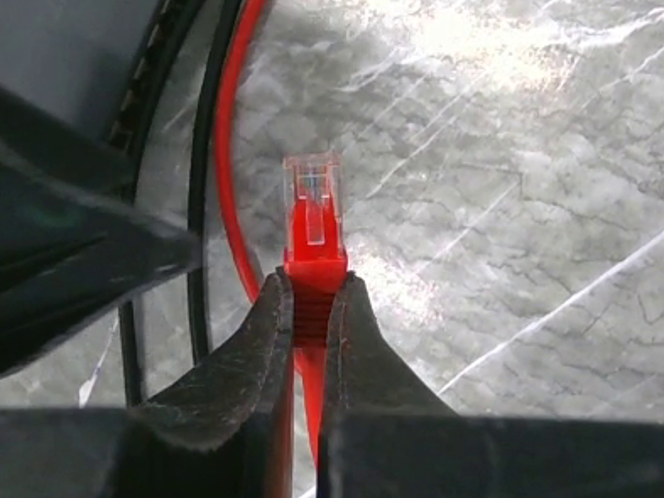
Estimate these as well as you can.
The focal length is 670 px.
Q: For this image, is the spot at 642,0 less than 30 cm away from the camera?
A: Yep
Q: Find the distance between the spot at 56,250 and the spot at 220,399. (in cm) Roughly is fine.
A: approx 13 cm
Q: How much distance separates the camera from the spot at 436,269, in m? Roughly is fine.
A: The spot at 436,269 sits about 0.24 m away.
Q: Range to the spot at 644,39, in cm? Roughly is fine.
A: The depth is 21 cm.
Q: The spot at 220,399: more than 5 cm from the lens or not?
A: Yep
